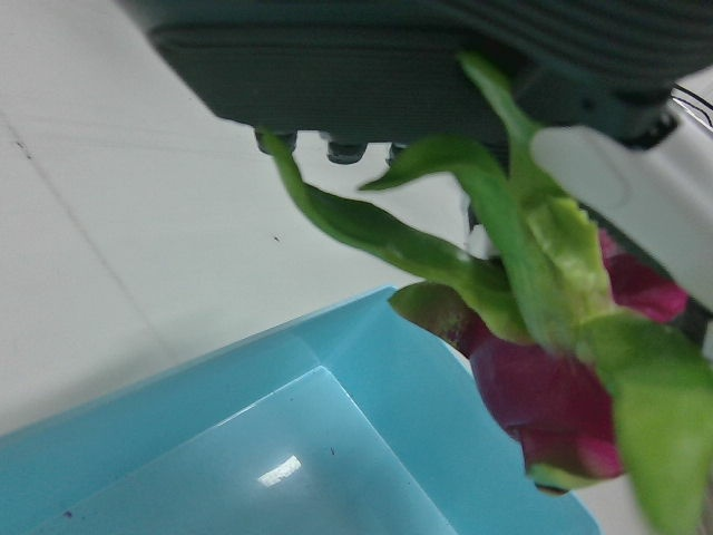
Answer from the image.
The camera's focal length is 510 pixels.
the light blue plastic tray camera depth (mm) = 434
